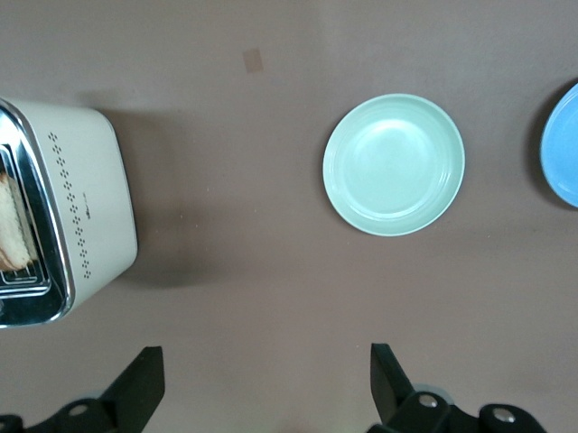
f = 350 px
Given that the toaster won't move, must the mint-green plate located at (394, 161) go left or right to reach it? Left
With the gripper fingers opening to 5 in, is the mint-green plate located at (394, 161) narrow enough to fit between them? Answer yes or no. No
